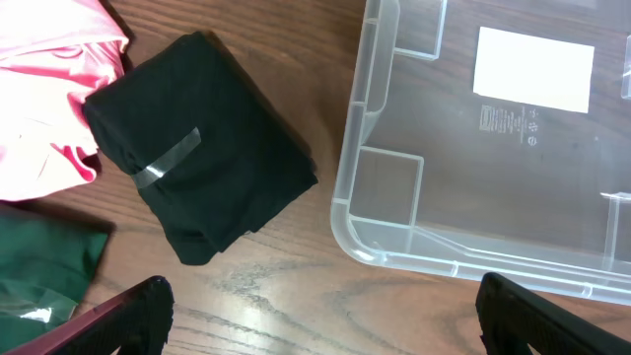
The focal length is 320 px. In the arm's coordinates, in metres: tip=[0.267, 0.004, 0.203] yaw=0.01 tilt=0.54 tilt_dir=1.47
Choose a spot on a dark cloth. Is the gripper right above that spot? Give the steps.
Dark cloth: at (244, 174)
Going straight down, the gripper lands at: (300, 231)
Gap right in the image: about -0.049 m
Gap up in the image: about 0.049 m
Image right, in the arm's axes = (cos(yaw), sin(yaw)) = (cos(0.01), sin(0.01)) = (1.000, 0.010)
Image up, in the arm's axes = (-sin(yaw), cos(yaw)) = (-0.010, 1.000)
Move = gap right * image right + gap up * image up = -0.049 * (1.000, 0.010) + 0.049 * (-0.010, 1.000) = (-0.049, 0.049) m
New position = tip + move = (0.267, 0.004) + (-0.049, 0.049) = (0.218, 0.053) m
Length of the move = sqrt((-0.049)^2 + 0.049^2) = 0.069 m
Lined up (within 0.02 m)? 0.069 >= 0.02, so no
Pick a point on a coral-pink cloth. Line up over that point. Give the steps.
Coral-pink cloth: at (64, 40)
Going straight down, the gripper lands at: (300, 231)
Gap right in the image: about -0.204 m
Gap up in the image: about 0.161 m
Image right, in the arm's axes = (cos(yaw), sin(yaw)) = (cos(0.01), sin(0.01)) = (1.000, 0.010)
Image up, in the arm's axes = (-sin(yaw), cos(yaw)) = (-0.010, 1.000)
Move = gap right * image right + gap up * image up = -0.204 * (1.000, 0.010) + 0.161 * (-0.010, 1.000) = (-0.206, 0.159) m
New position = tip + move = (0.267, 0.004) + (-0.206, 0.159) = (0.061, 0.163) m
Length of the move = sqrt((-0.206)^2 + 0.159^2) = 0.260 m
Lined up before moving (within 0.02 m)? 0.260 >= 0.02, so no
